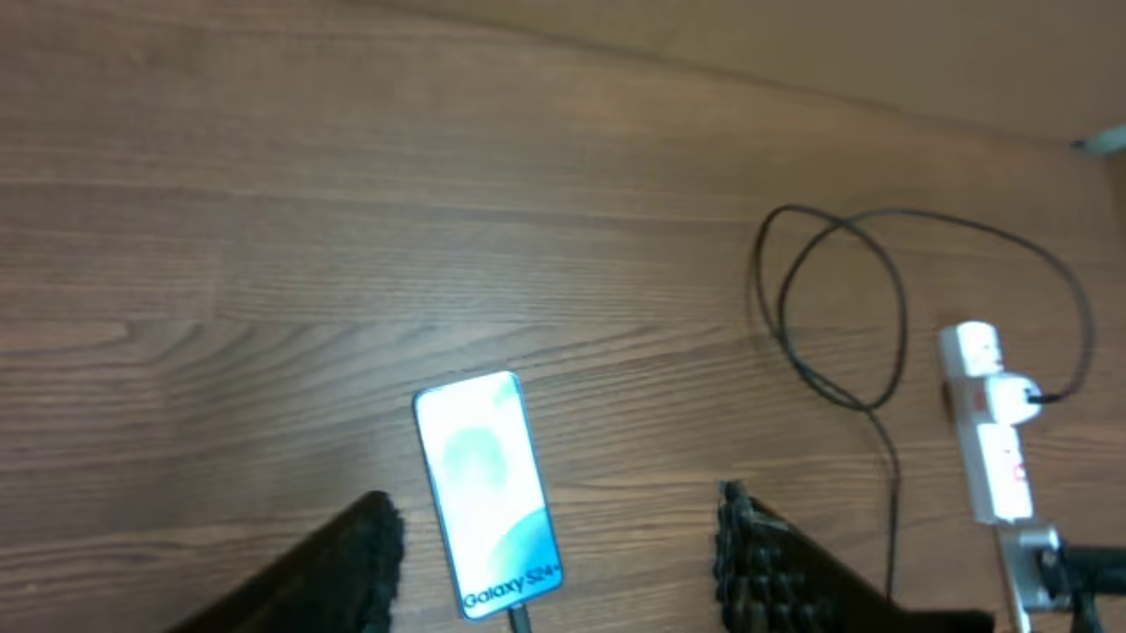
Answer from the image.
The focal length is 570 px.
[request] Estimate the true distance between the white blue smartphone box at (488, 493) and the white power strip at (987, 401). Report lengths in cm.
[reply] 49.7 centimetres.
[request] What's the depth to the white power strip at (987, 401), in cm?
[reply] 55.7 centimetres.
